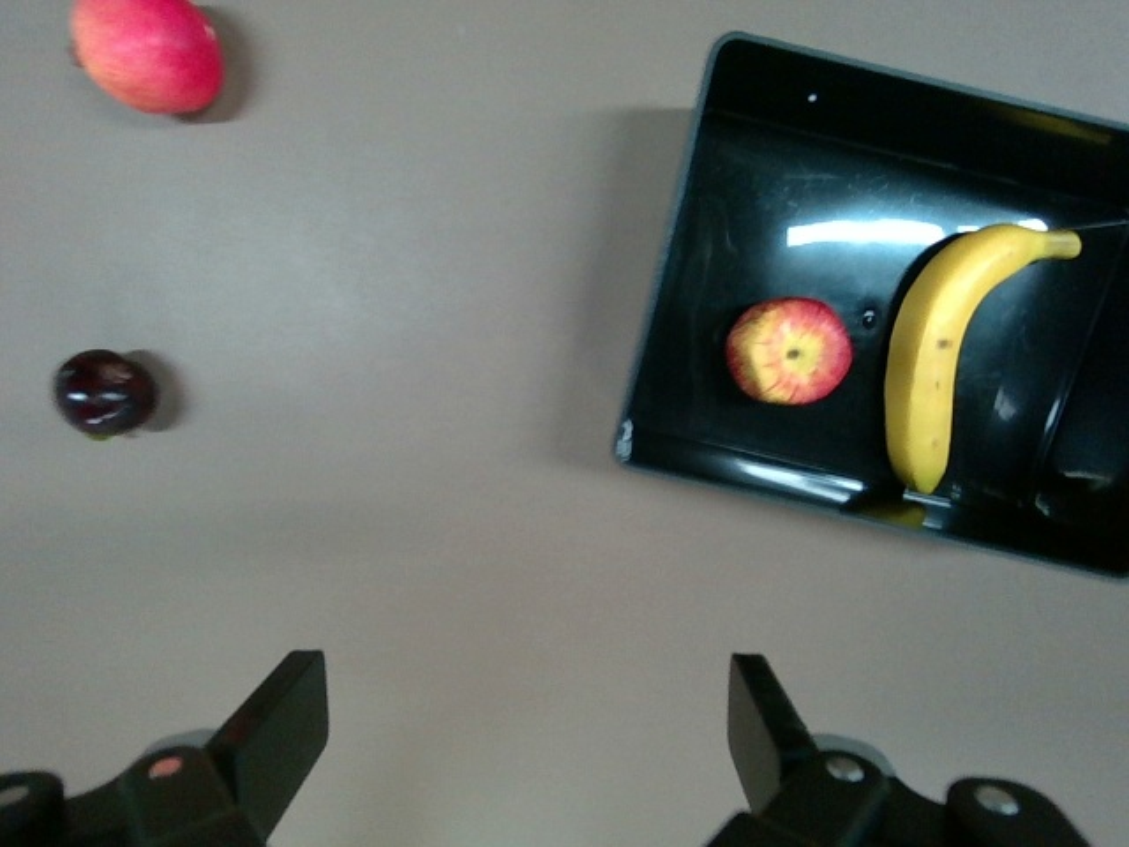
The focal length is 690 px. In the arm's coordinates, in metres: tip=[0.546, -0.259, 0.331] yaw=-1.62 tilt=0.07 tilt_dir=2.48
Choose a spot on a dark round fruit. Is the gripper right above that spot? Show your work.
Dark round fruit: pixel (103, 392)
Spot straight below the gripper: (575, 449)
Error right in the image ≈ -0.317 m
Error up in the image ≈ 0.049 m
Image right, in the arm's axes = (cos(yaw), sin(yaw)) = (cos(-1.62), sin(-1.62)) = (-0.049, -0.999)
Image up, in the arm's axes = (-sin(yaw), cos(yaw)) = (0.999, -0.049)
Move = error right · image right + error up · image up = -0.317 · (-0.049, -0.999) + 0.049 · (0.999, -0.049) = (0.064, 0.314) m
New position = tip + move = (0.546, -0.259) + (0.064, 0.314) = (0.610, 0.055) m
Length of the move = √(0.064² + 0.314²) = 0.320 m
Lined up (within 0.02 m)? 0.320 ≥ 0.02, so no
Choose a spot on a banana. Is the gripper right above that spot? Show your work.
Banana: pixel (978, 260)
Spot straight below the gripper: (575, 449)
Error right in the image ≈ 0.260 m
Error up in the image ≈ 0.127 m
Image right, in the arm's axes = (cos(yaw), sin(yaw)) = (cos(-1.62), sin(-1.62)) = (-0.049, -0.999)
Image up, in the arm's axes = (-sin(yaw), cos(yaw)) = (0.999, -0.049)
Move = error right · image right + error up · image up = 0.260 · (-0.049, -0.999) + 0.127 · (0.999, -0.049) = (0.114, -0.266) m
New position = tip + move = (0.546, -0.259) + (0.114, -0.266) = (0.660, -0.525) m
Length of the move = √(0.114² + (-0.266)²) = 0.289 m
Lined up (within 0.02 m)? 0.289 ≥ 0.02, so no
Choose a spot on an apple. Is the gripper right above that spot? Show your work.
Apple: pixel (789, 352)
Spot straight below the gripper: (575, 449)
Error right in the image ≈ 0.134 m
Error up in the image ≈ 0.071 m
Image right, in the arm's axes = (cos(yaw), sin(yaw)) = (cos(-1.62), sin(-1.62)) = (-0.049, -0.999)
Image up, in the arm's axes = (-sin(yaw), cos(yaw)) = (0.999, -0.049)
Move = error right · image right + error up · image up = 0.134 · (-0.049, -0.999) + 0.071 · (0.999, -0.049) = (0.064, -0.137) m
New position = tip + move = (0.546, -0.259) + (0.064, -0.137) = (0.610, -0.396) m
Length of the move = √(0.064² + (-0.137)²) = 0.151 m
Lined up (within 0.02 m)? 0.151 ≥ 0.02, so no
